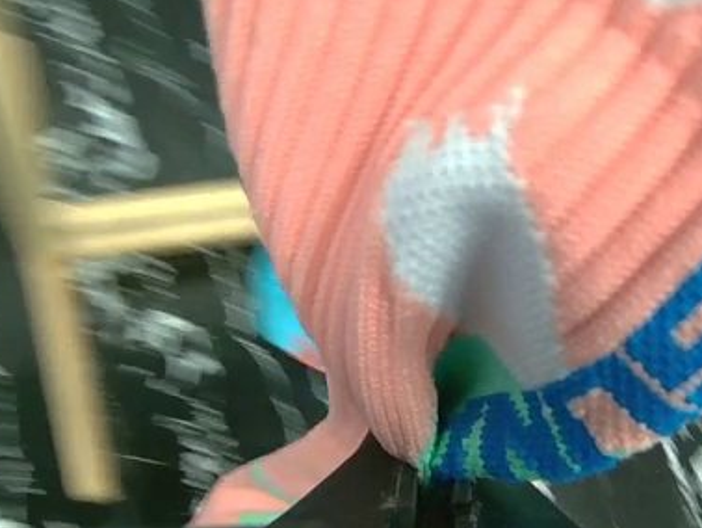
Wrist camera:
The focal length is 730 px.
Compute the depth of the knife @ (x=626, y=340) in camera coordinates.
I can't answer that: there isn't a knife in the photo.

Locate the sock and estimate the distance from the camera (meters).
(x=597, y=99), 0.075 metres

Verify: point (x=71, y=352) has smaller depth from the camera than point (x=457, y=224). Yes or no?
No

